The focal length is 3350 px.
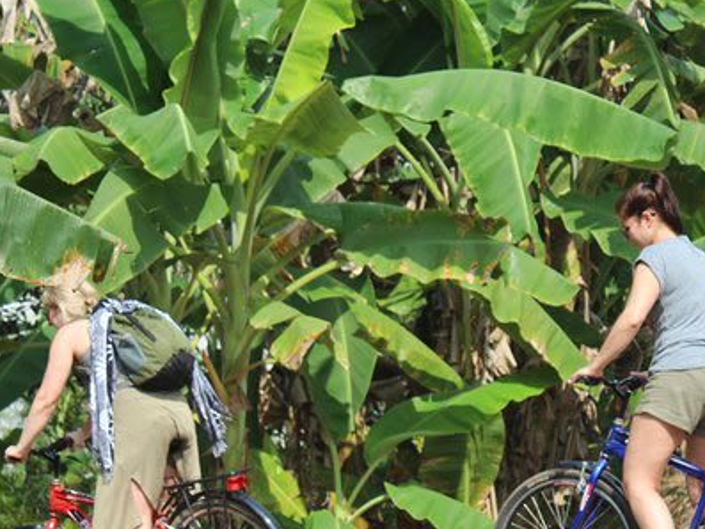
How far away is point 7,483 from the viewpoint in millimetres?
27685

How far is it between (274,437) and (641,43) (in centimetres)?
419

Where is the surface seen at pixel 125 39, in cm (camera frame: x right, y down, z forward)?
(-133, -131, 1962)

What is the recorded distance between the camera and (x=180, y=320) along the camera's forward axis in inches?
797

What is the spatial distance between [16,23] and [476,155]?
187 inches

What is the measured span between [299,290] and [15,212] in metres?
4.53

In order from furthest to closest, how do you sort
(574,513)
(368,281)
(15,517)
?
(15,517), (368,281), (574,513)

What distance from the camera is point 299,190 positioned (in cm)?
1991

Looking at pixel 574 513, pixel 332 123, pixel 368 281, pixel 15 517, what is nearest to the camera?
pixel 574 513

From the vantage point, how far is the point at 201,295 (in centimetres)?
2200

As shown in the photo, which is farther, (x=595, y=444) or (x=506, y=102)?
(x=595, y=444)

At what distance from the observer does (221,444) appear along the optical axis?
51.6ft

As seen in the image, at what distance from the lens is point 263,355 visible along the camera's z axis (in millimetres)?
22590

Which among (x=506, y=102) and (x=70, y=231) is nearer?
(x=70, y=231)

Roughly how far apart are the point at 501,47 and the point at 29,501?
7307mm

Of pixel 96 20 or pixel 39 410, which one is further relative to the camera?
pixel 96 20

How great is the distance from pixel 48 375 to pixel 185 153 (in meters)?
2.74

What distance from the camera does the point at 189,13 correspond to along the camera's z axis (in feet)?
59.1

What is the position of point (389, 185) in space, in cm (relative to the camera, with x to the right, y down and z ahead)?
(27, -58, 2448)

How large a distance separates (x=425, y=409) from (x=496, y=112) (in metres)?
2.01

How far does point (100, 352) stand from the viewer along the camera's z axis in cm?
1458

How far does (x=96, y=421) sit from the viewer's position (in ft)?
48.1

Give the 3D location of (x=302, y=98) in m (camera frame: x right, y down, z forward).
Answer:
(-0.26, -0.85, 17.24)
